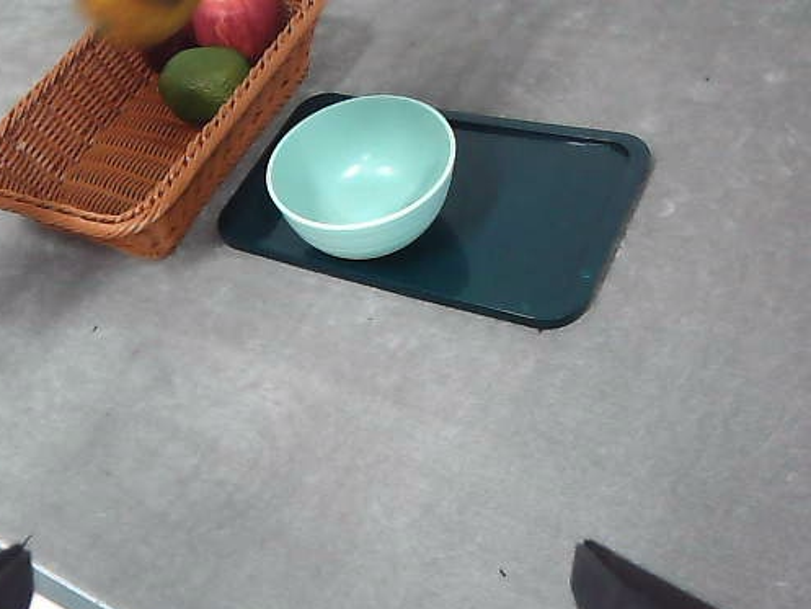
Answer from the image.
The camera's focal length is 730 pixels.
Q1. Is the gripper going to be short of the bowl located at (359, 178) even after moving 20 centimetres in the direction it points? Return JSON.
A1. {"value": true}

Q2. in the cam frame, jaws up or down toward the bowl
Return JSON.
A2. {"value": "up"}

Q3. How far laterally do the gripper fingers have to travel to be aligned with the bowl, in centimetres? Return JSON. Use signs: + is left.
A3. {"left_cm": -4.0}

